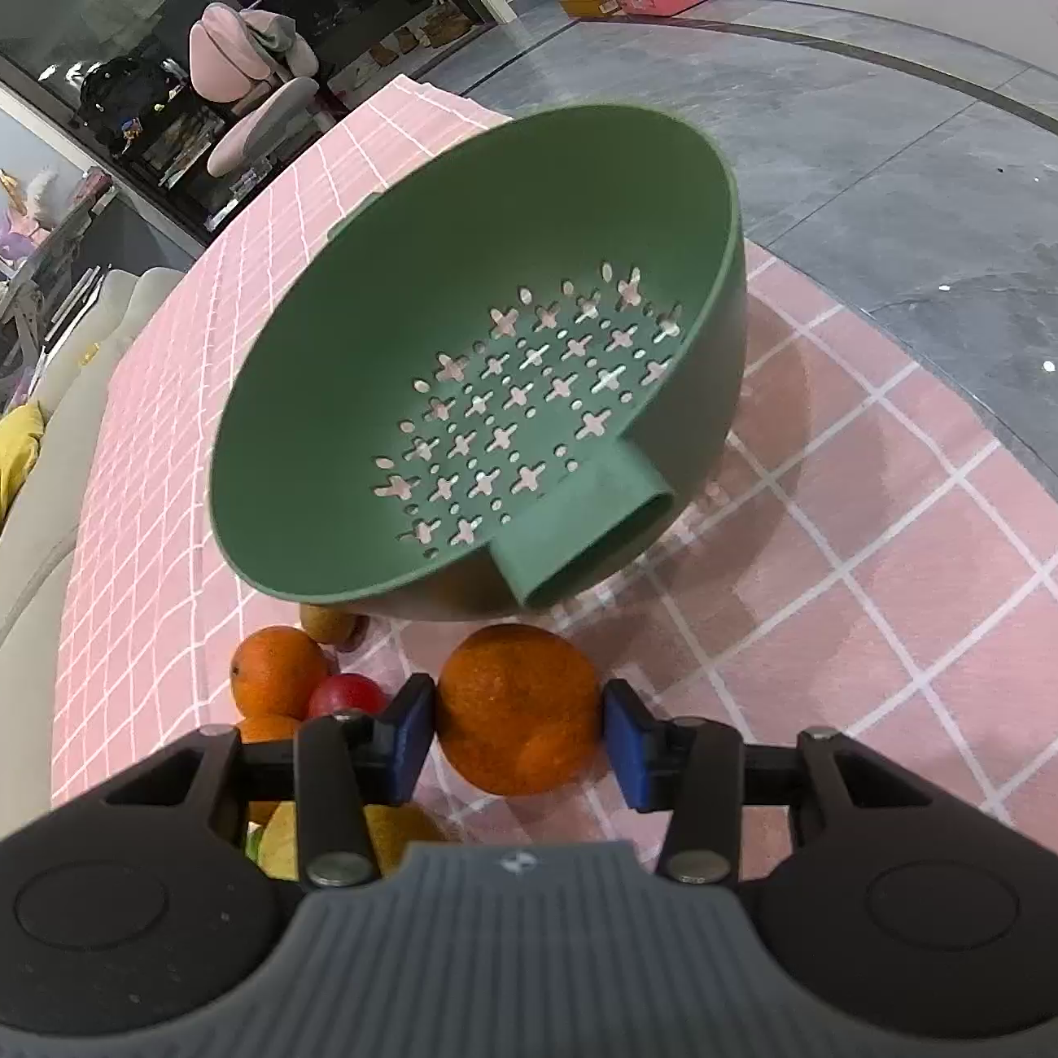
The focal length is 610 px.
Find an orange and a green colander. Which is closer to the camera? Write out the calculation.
Orange: at (518, 708), depth ≈ 12.9 cm
Green colander: at (447, 366), depth ≈ 27.2 cm
Depths: 12.9 < 27.2
Answer: orange
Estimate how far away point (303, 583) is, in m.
0.175
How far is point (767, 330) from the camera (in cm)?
19.6
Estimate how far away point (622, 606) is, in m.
0.186
